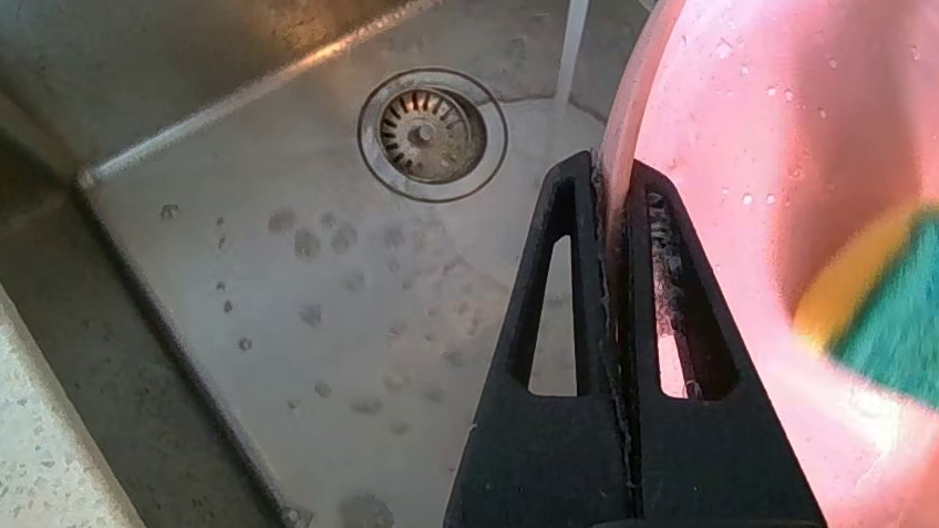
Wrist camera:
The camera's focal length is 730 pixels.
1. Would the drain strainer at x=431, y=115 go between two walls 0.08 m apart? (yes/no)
no
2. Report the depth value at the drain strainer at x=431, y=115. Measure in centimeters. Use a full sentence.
From the lens, the drain strainer at x=431, y=115 is about 58.7 cm away.
